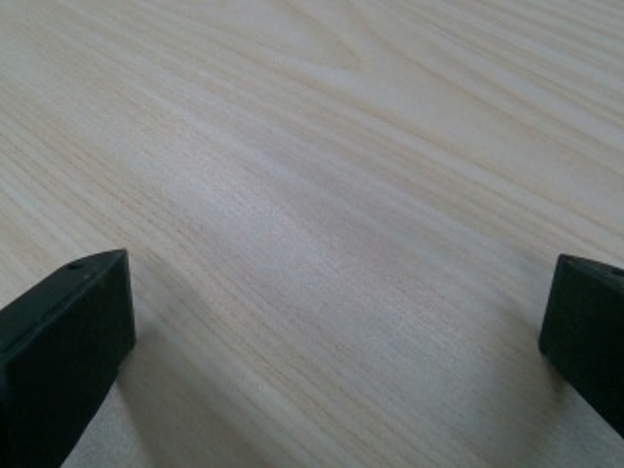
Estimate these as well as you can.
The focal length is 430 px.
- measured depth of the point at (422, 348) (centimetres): 9.8
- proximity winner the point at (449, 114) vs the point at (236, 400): point at (236, 400)
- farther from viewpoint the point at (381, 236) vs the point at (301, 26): point at (301, 26)
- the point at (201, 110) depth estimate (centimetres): 12.8
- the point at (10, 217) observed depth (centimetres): 10.9
